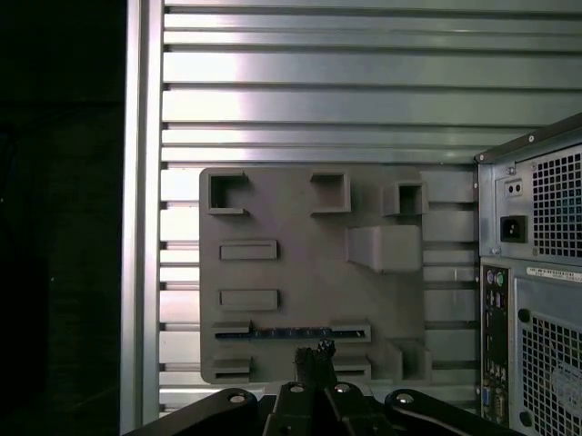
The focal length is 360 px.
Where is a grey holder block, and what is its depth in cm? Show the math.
Location: (386, 249)
Endpoints: (383, 225), (383, 272)
Apparent size = 272 - 225 = 47 px
Physical size ≈ 2.8 cm
Depth = focal length · physical size / apparent size = 360 · 2.8 / 47 = 21.4 cm
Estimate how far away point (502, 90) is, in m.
0.366
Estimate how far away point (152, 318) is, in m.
0.352
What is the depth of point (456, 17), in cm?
36.8
